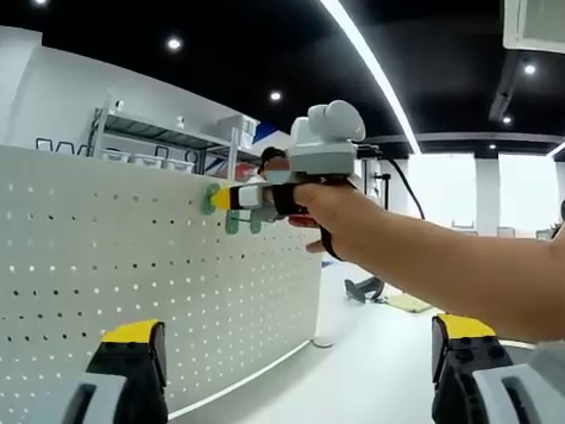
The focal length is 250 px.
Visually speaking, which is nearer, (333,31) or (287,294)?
(287,294)

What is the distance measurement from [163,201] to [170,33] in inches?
110.42

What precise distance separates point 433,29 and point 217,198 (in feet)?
9.325

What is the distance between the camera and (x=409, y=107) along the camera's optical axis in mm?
3608

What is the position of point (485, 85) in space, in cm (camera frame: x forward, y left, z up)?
(234.2, -285.8, 178.5)

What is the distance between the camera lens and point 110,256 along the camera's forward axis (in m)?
0.229

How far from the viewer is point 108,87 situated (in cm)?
197.5

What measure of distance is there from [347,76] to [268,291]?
3.363 meters

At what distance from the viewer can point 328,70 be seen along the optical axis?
2907mm

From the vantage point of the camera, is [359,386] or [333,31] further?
[333,31]

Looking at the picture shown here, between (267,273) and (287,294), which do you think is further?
(287,294)

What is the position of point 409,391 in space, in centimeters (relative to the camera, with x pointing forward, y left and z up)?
(34.4, -23.6, -34.5)

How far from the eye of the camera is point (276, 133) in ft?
14.259

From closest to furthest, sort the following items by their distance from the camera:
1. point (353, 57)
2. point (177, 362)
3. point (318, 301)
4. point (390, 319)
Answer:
point (177, 362) → point (318, 301) → point (390, 319) → point (353, 57)

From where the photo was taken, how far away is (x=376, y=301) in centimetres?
89.8

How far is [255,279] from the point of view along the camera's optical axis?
1.385 ft

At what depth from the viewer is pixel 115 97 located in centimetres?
206.4

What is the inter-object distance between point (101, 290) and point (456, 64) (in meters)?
3.602

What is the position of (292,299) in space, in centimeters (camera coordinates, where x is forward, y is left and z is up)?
(51.7, -1.9, -18.7)

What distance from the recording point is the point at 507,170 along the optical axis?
4019mm

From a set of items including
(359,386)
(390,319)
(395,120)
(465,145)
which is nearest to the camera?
(359,386)

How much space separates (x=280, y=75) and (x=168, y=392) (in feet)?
11.396

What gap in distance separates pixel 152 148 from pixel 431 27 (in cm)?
330.9
